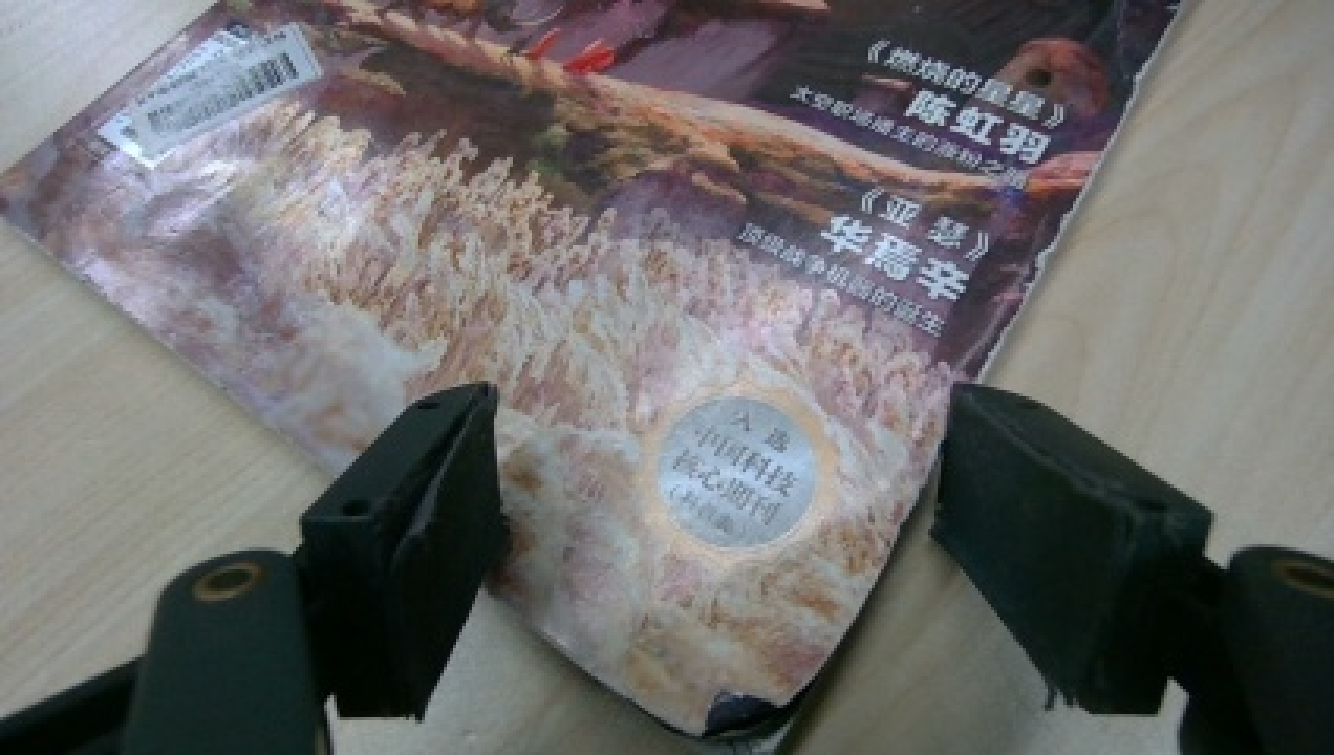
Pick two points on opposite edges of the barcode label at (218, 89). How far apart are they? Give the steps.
Actual size ~ 4.3 cm
Opposite edges: (134, 131), (306, 47)
Size in the image = sqrt((306 - 134)**2 + (131 - 47)**2) = 191 px
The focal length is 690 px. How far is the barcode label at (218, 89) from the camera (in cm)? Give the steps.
Distance = focal length * actual size / size in the image = 690 * 4.3 / 191 = 15.5 cm
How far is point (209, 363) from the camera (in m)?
0.129
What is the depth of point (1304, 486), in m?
0.105
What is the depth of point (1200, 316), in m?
0.116
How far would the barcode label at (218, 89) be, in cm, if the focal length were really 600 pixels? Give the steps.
Distance = focal length * actual size / size in the image = 600 * 4.3 / 191 = 13.5 cm
